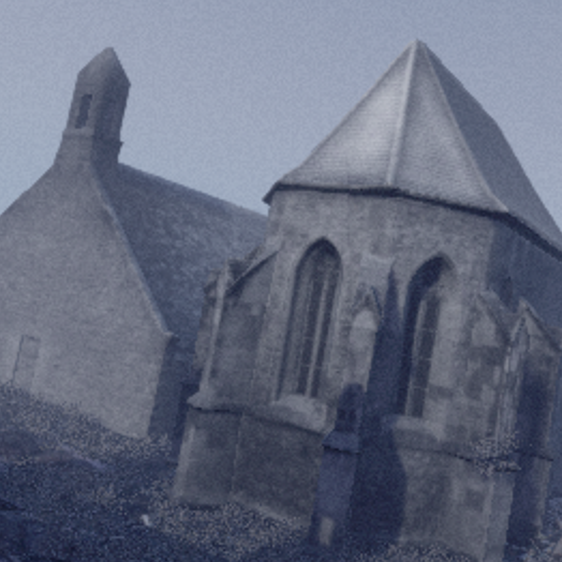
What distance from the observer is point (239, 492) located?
15.5 m

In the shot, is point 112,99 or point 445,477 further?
point 112,99

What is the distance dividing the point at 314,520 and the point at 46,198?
17928mm

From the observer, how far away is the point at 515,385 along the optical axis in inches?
557

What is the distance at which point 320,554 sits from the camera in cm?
1313

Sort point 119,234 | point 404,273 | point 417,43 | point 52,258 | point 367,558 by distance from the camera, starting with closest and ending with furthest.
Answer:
point 367,558
point 404,273
point 417,43
point 119,234
point 52,258

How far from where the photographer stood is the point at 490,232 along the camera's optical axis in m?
15.1

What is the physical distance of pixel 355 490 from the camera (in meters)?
14.3

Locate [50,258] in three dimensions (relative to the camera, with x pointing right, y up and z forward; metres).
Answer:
(-8.30, 0.90, 25.86)

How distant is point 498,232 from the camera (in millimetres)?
15310

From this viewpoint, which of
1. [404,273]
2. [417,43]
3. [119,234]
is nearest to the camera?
[404,273]

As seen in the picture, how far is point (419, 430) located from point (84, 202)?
1550 centimetres

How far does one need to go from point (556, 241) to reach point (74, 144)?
17474mm

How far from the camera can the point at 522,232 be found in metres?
16.4

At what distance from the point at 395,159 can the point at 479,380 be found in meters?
5.18

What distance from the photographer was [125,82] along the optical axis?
2643 cm

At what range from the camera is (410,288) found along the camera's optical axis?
1494cm

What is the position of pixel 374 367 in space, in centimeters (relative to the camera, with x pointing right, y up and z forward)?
(202, -180, 1446)

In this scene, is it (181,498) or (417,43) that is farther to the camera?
(417,43)

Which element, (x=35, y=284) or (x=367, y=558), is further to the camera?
(x=35, y=284)

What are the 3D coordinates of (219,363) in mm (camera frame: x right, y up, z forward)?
(-1282, -1780, 15418)

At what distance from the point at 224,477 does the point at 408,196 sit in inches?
291

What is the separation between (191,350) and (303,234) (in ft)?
28.4
